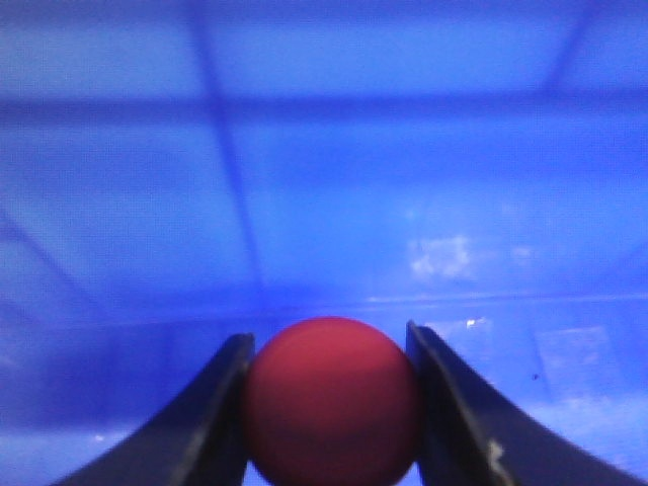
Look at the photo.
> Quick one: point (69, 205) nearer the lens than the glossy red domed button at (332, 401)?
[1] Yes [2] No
2
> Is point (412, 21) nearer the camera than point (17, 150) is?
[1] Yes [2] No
1
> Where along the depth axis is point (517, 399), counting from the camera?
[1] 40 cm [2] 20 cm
2
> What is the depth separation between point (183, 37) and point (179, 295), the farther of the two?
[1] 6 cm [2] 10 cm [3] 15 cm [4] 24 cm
2
